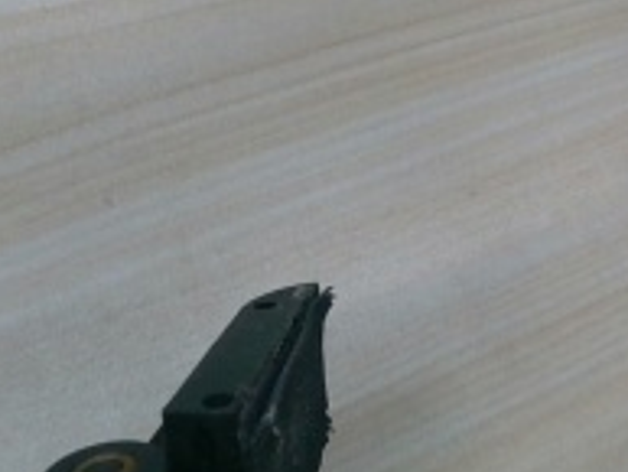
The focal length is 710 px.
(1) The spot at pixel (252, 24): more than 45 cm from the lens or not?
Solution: No
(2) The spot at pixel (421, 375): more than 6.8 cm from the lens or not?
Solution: Yes
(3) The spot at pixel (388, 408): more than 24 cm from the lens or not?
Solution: No
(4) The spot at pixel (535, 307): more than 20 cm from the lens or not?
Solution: No
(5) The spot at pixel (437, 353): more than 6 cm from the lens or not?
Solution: Yes
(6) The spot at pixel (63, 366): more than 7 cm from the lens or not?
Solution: Yes
